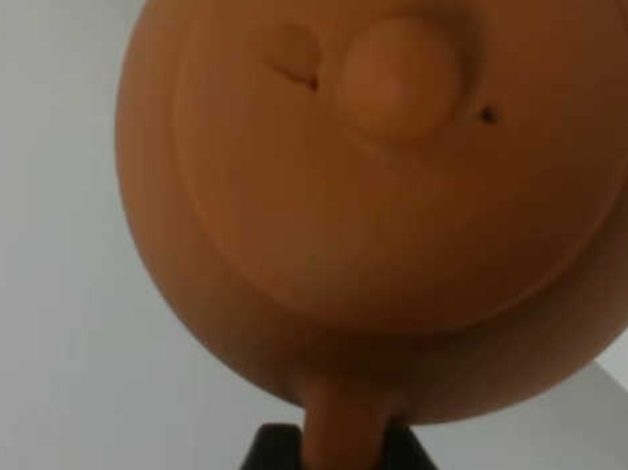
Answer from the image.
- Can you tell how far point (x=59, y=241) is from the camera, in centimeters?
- 44.8 cm
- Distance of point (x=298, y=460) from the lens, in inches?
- 4.1 in
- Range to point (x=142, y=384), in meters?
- 0.433 m
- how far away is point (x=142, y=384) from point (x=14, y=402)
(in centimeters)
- 6.6 cm
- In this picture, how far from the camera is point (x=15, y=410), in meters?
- 0.427 m
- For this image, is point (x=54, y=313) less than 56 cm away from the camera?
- yep
